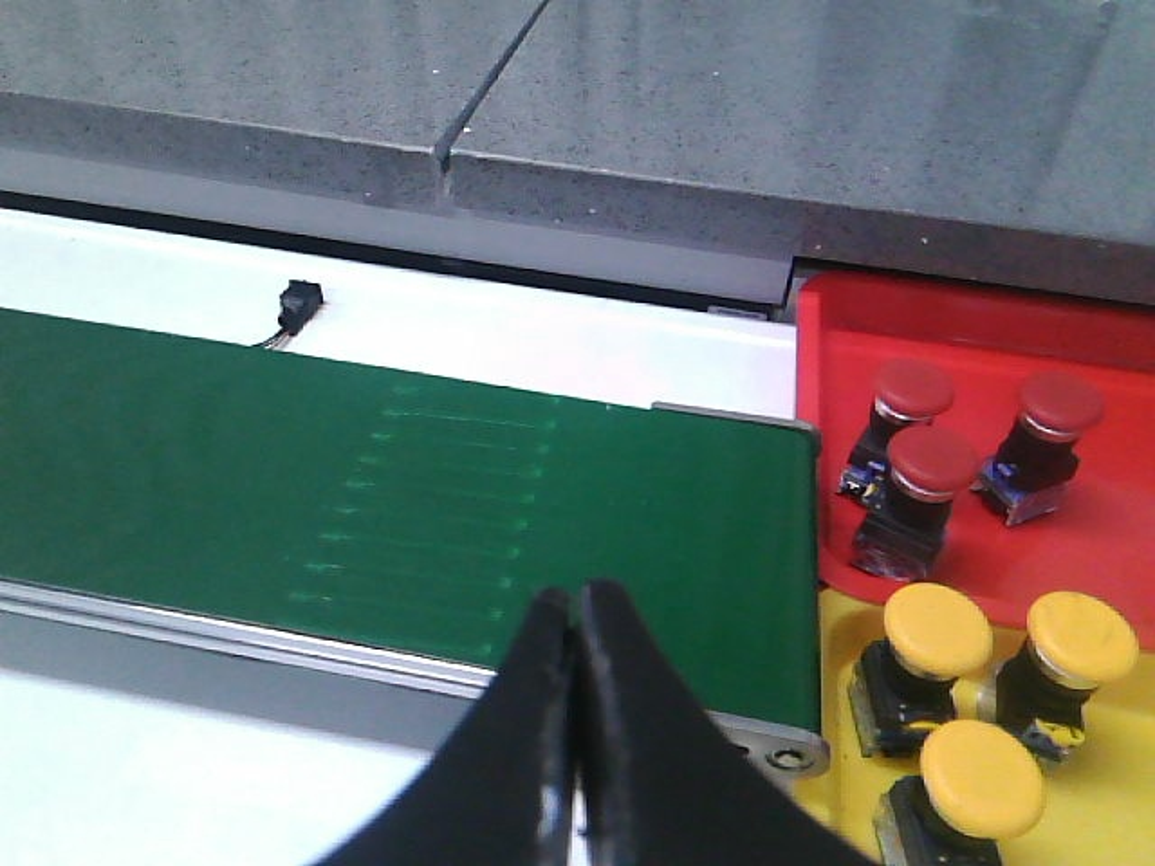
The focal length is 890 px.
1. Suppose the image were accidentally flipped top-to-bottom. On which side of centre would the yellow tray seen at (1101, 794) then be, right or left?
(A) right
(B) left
A
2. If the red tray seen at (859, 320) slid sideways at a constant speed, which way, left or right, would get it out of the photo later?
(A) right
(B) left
B
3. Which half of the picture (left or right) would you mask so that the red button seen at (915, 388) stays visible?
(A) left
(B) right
A
